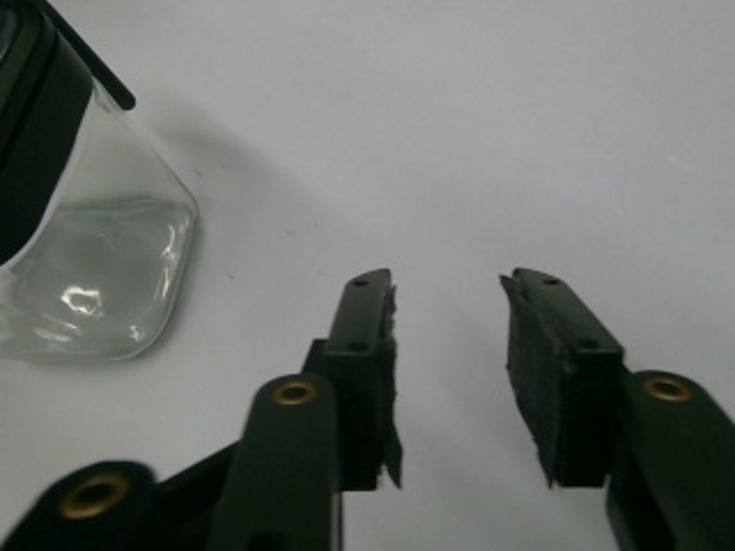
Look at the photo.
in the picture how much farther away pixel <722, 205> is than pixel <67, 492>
10.9cm

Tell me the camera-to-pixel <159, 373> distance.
17.9cm

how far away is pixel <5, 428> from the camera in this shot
18.0cm

